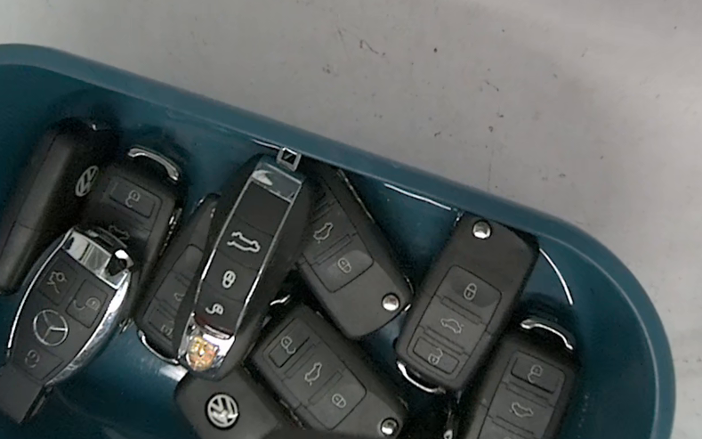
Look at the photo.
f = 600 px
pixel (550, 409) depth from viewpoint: 213 millimetres
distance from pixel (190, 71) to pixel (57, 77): 49 millimetres
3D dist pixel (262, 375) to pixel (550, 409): 106 millimetres
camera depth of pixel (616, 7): 202 millimetres
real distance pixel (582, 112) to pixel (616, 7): 38 millimetres
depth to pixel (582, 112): 211 millimetres
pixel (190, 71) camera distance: 241 millimetres
